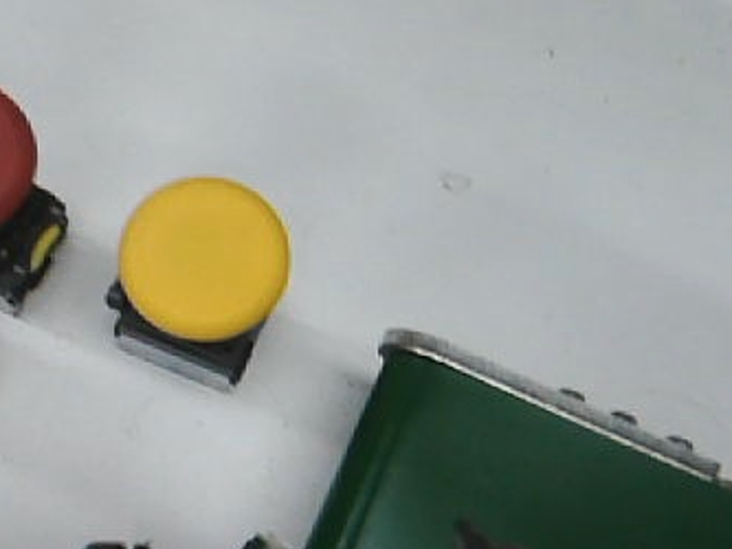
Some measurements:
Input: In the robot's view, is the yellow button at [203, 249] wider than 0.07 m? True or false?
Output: false
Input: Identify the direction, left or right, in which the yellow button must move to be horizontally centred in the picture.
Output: right
